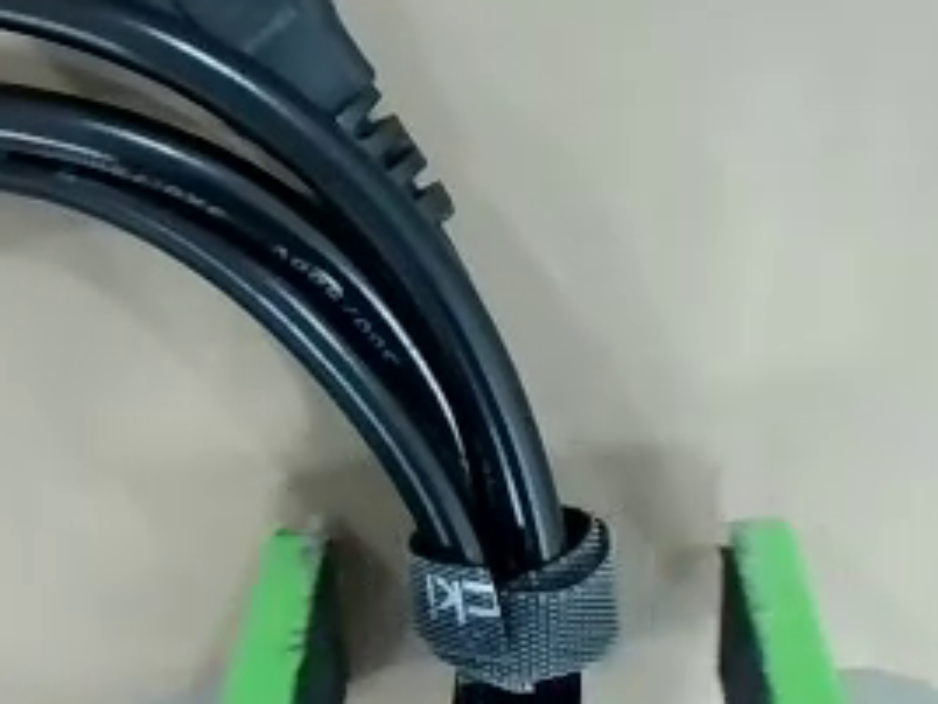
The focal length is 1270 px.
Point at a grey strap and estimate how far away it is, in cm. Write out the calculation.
Position in the image: (512, 607)
Edges: (422, 637), (617, 580)
Apparent size = √((617 - 422)² + (637 - 580)²) = 203 px
True size ≈ 2.2 cm
Depth = focal length × true size / apparent size = 1270 × 2.2 / 203 = 13.8 cm
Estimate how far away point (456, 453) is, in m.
0.133
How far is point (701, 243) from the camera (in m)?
0.152
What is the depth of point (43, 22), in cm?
12.1
